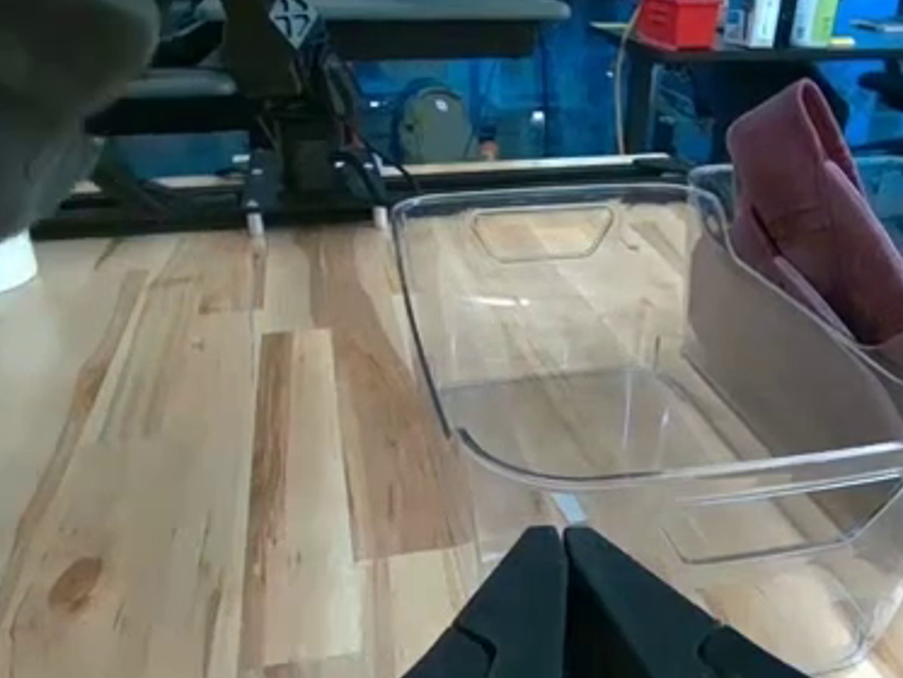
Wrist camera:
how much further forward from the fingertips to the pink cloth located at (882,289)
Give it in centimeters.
Approximately 20.4 cm

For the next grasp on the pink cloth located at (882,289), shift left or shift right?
Right

